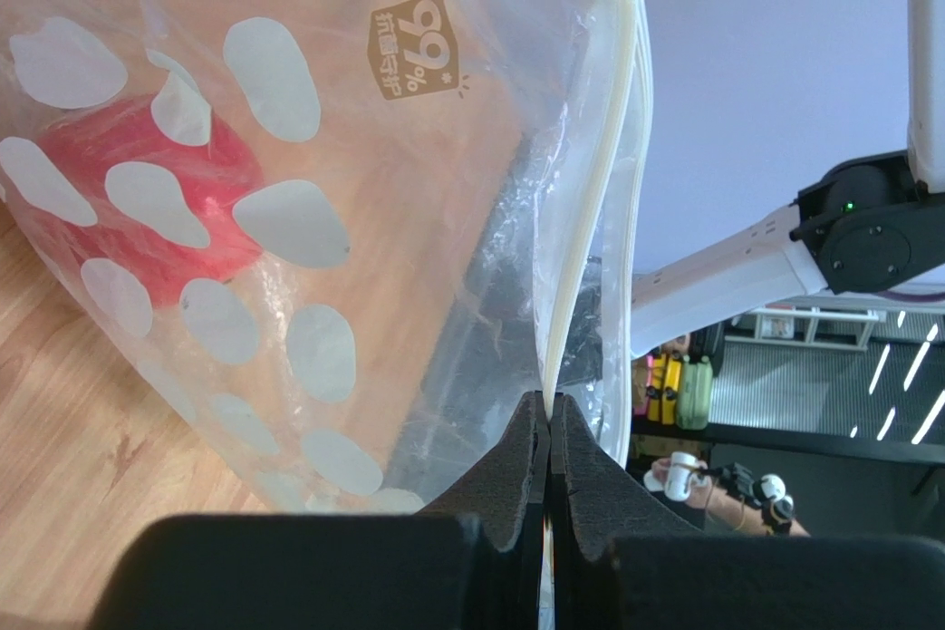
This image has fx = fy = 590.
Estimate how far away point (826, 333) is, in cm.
461.0
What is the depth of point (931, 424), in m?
4.26
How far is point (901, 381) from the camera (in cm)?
440.3
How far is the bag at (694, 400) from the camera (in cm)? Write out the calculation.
Actual size ≈ 49.4 cm
Edge pixels: (691, 429), (698, 363)
Apparent size = √((698 - 691)² + (429 - 363)²) = 66 px
Depth = focal length × actual size / apparent size = 590 × 49.4 / 66 = 441.6 cm
